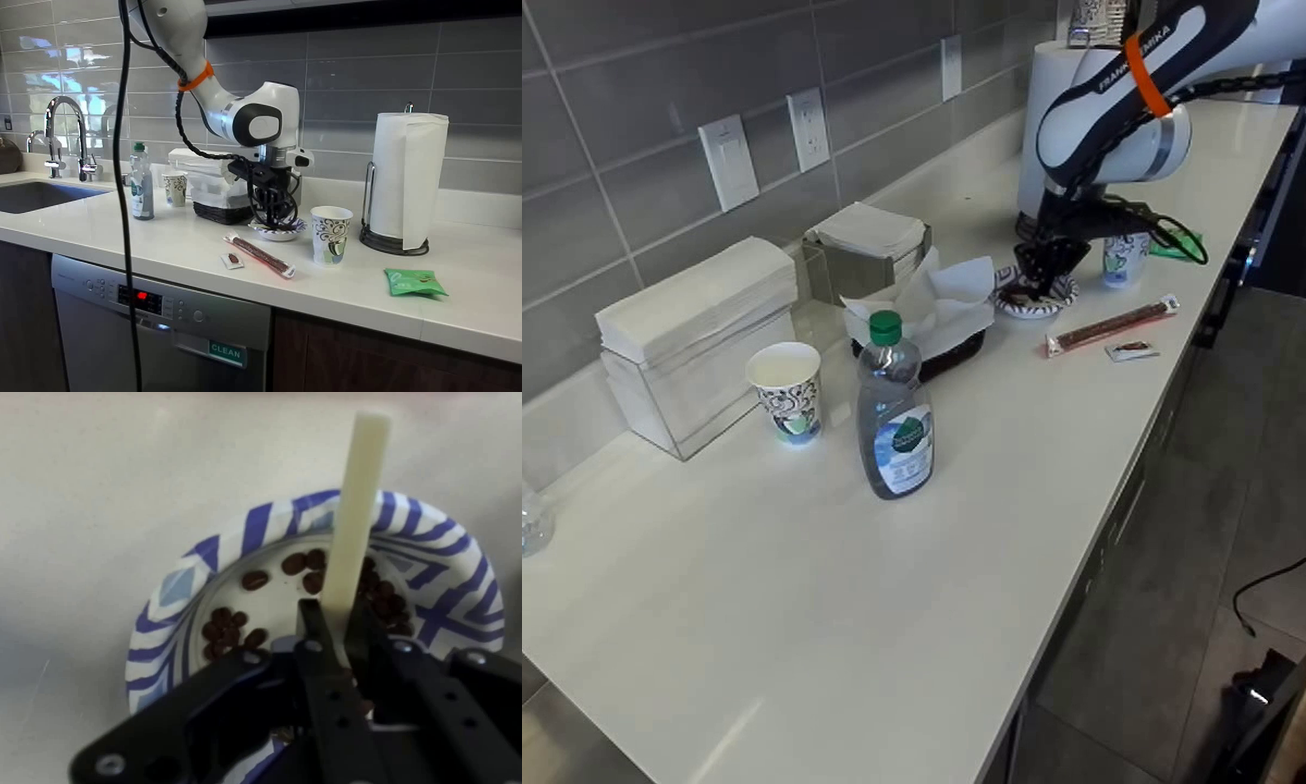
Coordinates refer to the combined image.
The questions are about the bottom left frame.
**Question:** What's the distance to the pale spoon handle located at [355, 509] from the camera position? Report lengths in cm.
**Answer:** 13.6 cm.

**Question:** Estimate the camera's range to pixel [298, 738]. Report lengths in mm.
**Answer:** 94 mm.

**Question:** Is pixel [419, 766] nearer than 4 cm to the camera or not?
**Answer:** No.

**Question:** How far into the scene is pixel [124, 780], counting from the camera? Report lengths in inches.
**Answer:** 3.1 in.

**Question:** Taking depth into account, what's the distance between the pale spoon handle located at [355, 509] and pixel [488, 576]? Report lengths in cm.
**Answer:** 6.2 cm.

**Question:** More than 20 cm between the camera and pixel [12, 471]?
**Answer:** No.

